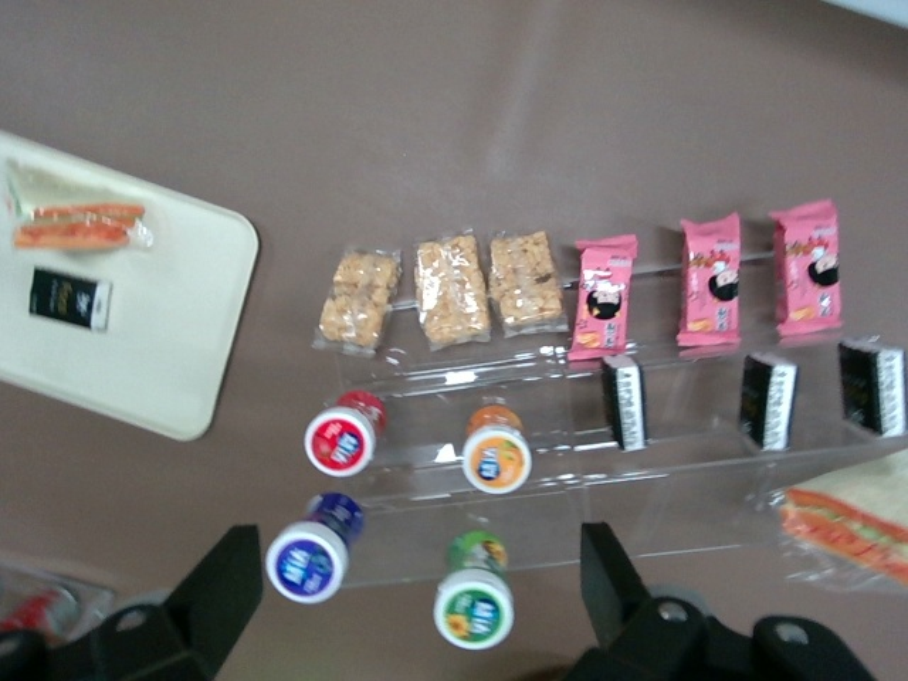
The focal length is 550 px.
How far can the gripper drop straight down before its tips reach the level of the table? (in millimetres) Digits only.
448

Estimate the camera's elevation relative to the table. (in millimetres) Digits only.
594

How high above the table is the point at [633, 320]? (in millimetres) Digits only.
0

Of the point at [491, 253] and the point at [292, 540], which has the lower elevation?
point at [491, 253]

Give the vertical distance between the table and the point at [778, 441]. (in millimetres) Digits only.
140

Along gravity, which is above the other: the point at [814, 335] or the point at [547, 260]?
point at [814, 335]

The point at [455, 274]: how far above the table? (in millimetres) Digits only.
36

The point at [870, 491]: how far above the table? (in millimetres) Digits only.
201

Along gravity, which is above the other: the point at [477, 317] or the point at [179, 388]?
point at [477, 317]

